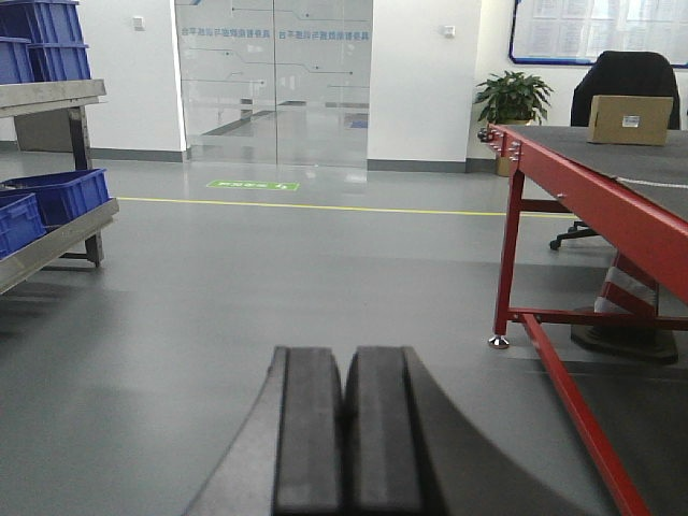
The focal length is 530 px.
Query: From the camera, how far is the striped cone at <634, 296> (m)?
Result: 1.88 metres
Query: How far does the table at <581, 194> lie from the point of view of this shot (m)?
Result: 1.21 metres
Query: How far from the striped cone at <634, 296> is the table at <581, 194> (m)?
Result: 0.89 metres
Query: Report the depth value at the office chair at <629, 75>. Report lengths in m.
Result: 2.85 metres
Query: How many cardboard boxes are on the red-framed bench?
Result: There is one cardboard box on it.
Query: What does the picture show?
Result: An indoor workspace with a grey floor, a red-framed workbench on the right, a rack of blue bins on the left, and dark gripper fingers in the foreground.
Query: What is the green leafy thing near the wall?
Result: It is a potted plant.
